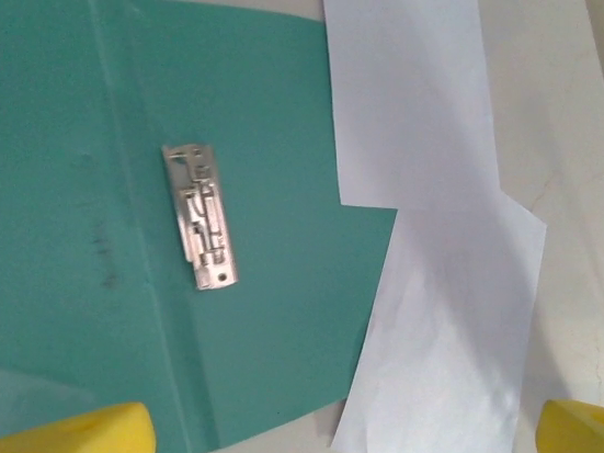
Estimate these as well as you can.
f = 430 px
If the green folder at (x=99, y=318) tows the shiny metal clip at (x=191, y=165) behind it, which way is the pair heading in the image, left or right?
Left.
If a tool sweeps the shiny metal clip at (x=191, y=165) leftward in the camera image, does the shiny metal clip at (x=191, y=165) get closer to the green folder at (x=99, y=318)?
Yes.
